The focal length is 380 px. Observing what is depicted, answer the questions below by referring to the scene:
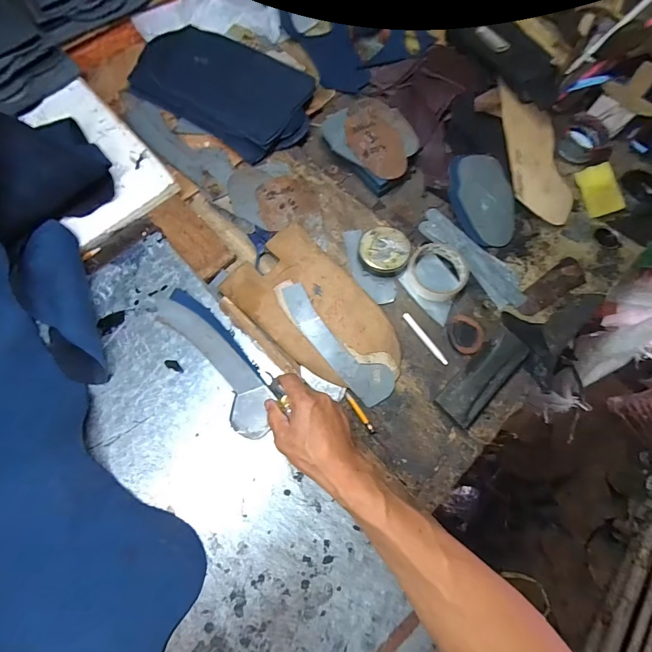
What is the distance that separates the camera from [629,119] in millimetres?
664

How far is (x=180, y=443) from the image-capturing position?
1.529ft

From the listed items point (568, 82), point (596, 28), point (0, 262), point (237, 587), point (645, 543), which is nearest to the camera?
point (237, 587)

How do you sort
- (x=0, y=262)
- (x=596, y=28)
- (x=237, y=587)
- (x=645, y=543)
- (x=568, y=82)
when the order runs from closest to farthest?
(x=237, y=587) → (x=0, y=262) → (x=596, y=28) → (x=568, y=82) → (x=645, y=543)

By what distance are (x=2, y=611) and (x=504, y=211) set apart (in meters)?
0.84

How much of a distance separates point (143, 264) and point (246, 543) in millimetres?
389

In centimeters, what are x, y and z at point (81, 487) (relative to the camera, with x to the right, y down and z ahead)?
(-28.6, 18.9, 44.6)

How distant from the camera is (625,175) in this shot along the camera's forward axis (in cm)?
66.9

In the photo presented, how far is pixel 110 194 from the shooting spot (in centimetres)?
55.2

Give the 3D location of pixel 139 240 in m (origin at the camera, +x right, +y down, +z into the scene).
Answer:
(-0.271, -0.124, 0.556)

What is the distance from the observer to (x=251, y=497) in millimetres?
449

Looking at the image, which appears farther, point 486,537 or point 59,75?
point 486,537

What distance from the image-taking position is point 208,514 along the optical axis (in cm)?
44.2

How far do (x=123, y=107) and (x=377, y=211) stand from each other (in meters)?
0.47

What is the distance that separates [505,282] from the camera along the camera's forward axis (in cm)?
60.2

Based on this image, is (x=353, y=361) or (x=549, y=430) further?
(x=549, y=430)

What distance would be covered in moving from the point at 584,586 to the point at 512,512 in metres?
0.32

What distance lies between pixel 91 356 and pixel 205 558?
279 mm

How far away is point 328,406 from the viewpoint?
0.42 metres

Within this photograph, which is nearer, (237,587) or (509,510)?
(237,587)

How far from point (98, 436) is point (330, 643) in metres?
0.35

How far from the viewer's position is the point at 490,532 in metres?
1.25

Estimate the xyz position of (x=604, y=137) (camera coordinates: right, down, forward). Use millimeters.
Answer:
(496, -336, 681)
